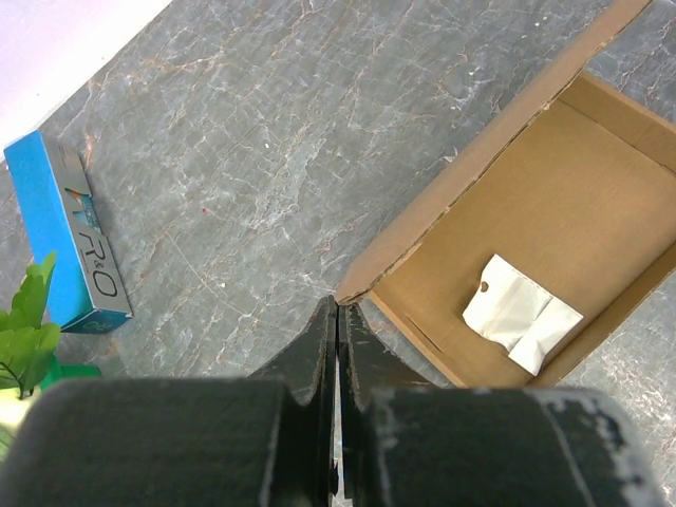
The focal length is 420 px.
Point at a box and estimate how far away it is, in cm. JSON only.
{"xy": [88, 301], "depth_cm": 32.3}
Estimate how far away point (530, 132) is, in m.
0.300
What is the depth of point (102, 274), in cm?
35.4
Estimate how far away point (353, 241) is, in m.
0.322
